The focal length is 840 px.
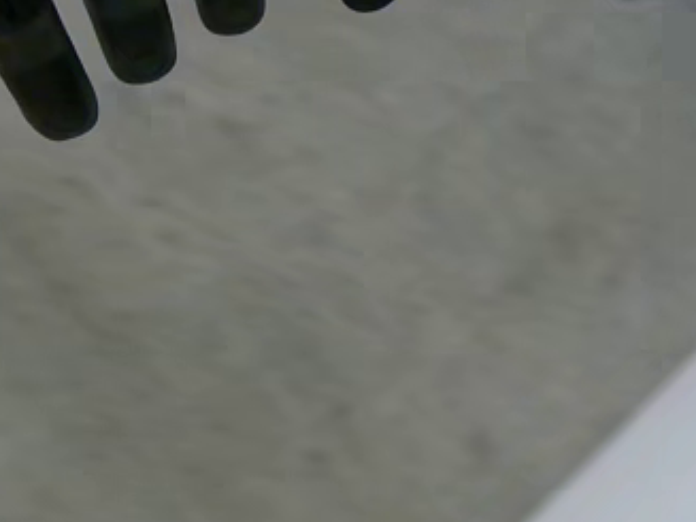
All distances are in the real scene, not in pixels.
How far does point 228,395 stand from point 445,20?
39.4 cm

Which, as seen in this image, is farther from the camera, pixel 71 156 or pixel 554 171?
pixel 554 171

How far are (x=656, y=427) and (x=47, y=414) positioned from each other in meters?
0.465

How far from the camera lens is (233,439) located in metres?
0.614

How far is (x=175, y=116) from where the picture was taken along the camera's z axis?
2.201ft

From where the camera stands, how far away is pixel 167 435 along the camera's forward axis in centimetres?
60.1

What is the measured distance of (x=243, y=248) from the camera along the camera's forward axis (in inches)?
25.85

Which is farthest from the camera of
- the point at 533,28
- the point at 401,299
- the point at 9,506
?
the point at 533,28

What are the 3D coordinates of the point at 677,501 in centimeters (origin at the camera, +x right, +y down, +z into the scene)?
(20.7, 15.1, 50.4)

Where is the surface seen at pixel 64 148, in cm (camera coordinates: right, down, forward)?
(-20.9, -8.3, 63.9)

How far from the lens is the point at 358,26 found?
743mm

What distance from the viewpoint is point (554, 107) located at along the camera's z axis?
2.572 feet

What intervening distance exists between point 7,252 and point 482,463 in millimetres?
393

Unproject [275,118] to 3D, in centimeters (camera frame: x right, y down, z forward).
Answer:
(-5.8, -11.5, 69.5)

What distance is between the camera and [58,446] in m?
0.579

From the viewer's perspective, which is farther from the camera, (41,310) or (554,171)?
(554,171)

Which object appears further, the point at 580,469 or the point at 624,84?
the point at 624,84

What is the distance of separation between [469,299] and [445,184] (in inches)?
4.04

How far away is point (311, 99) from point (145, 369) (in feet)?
0.862

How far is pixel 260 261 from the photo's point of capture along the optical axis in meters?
0.658

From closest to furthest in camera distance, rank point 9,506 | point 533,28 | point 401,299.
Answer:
point 9,506
point 401,299
point 533,28

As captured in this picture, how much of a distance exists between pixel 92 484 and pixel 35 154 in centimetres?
24.4

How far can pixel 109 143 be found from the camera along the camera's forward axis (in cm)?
64.9
